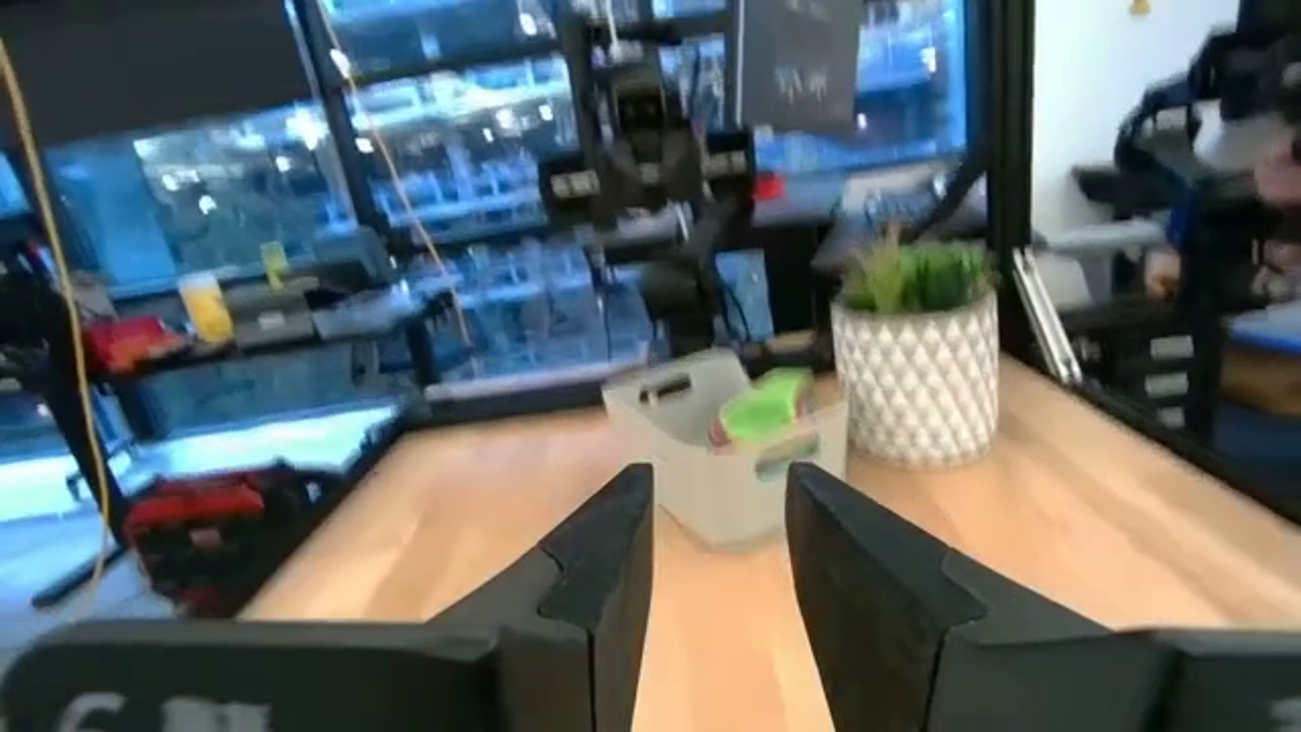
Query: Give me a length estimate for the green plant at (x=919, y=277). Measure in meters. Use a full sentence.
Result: The actual length of the green plant at (x=919, y=277) is close to 0.114m.
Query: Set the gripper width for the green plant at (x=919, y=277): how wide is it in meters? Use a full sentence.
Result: The real-world width of the green plant at (x=919, y=277) is close to 0.059m.
